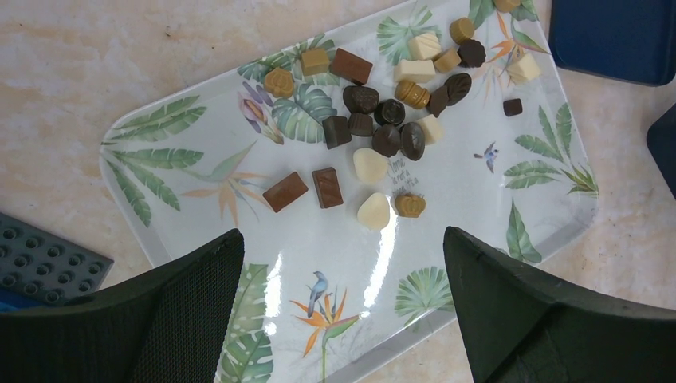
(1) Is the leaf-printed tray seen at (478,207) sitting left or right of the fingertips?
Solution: right
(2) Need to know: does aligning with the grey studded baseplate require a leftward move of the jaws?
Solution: yes
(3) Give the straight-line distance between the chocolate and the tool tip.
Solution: about 0.20 m
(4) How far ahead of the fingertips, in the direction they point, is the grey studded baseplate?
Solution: about 0.05 m
